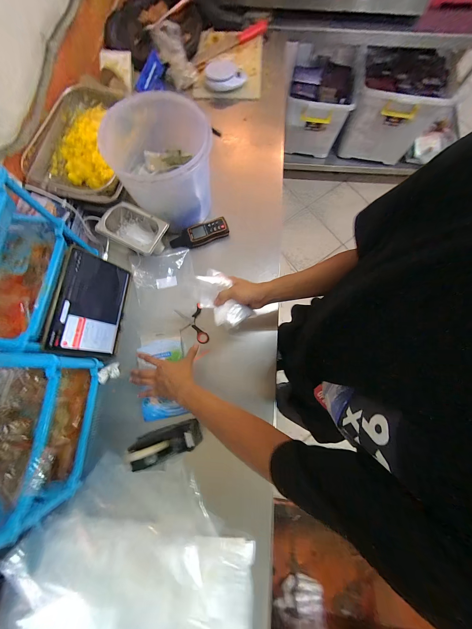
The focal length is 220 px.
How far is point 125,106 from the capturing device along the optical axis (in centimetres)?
61.4

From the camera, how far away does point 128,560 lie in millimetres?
474

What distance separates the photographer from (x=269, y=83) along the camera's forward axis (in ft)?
2.967

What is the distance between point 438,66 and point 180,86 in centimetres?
166.9

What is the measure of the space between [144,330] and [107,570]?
0.519 meters

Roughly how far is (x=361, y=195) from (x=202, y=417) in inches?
78.75

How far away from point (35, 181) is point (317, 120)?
1.504 metres

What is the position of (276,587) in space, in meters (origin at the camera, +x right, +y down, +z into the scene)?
(0.198, 1.324, 1.089)

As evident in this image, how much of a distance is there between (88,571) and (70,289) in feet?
1.957

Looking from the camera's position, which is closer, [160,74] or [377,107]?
[160,74]

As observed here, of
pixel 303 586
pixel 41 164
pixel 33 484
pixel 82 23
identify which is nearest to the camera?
pixel 33 484

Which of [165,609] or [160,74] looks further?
[160,74]

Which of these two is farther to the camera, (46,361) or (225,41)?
(225,41)

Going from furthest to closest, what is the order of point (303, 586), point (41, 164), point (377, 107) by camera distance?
1. point (377, 107)
2. point (303, 586)
3. point (41, 164)

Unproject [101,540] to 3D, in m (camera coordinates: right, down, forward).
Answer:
(-0.291, 0.489, 0.485)

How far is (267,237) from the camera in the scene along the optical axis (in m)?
1.518

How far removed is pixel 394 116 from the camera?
1254 millimetres

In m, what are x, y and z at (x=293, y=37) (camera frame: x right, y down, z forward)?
(0.250, -1.193, 0.967)

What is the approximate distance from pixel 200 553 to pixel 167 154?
1010 millimetres

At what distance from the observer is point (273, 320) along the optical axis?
30.03 inches

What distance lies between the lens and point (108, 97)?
723mm

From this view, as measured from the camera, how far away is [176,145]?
2.431 feet

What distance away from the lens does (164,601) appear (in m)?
0.451
